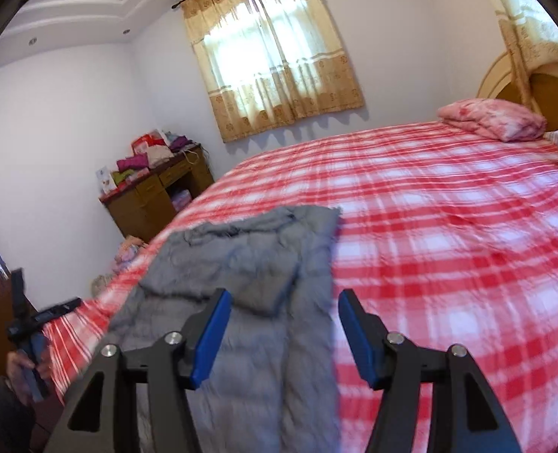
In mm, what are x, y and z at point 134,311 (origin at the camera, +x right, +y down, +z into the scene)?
(-303, 176, 388)

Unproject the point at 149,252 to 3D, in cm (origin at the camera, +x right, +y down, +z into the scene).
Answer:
(-42.8, 8.5, 67.7)

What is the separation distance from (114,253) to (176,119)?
5.281 ft

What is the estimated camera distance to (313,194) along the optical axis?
641 mm

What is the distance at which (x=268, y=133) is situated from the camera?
2187 millimetres

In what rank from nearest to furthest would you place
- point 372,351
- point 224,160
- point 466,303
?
point 372,351
point 466,303
point 224,160

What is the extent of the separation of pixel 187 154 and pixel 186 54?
1172mm

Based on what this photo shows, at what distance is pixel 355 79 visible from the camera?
1.67 m

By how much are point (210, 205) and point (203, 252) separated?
402 millimetres

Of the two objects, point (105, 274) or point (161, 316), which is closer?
point (161, 316)

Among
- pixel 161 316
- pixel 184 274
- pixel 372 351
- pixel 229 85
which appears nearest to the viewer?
pixel 372 351

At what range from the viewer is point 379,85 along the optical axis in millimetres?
1631

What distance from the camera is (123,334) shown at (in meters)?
0.34

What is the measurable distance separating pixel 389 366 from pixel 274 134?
2.33 m

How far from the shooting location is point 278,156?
1270 mm

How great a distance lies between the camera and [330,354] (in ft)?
0.74

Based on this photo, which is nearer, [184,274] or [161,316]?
[161,316]

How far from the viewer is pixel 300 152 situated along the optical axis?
1.17 meters

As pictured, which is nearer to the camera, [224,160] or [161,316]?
[161,316]

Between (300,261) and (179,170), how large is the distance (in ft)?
6.75

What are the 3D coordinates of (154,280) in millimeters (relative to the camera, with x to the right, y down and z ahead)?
(-281, 120, 457)

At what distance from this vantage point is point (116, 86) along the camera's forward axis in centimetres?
174.5

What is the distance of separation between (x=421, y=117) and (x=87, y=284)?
3.33 m
